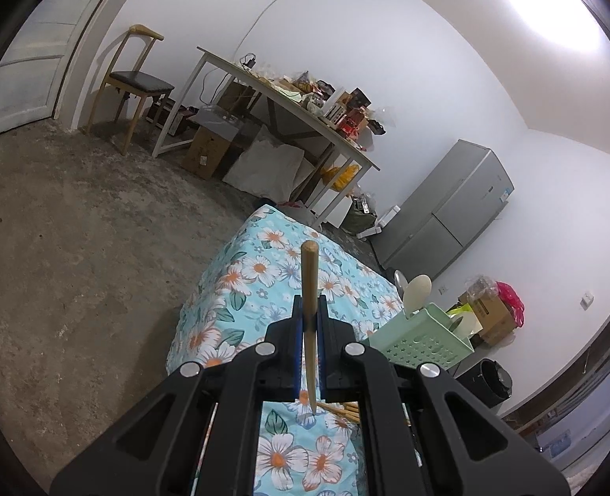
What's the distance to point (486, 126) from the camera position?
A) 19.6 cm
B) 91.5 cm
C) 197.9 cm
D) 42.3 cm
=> C
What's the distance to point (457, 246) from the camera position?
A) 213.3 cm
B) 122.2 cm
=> A
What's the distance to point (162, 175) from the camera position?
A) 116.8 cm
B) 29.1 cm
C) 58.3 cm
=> A
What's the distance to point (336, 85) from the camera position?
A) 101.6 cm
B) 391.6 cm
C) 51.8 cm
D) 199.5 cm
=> D
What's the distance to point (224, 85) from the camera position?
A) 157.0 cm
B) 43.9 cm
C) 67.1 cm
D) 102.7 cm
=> A
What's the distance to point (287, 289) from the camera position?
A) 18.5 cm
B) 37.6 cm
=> B
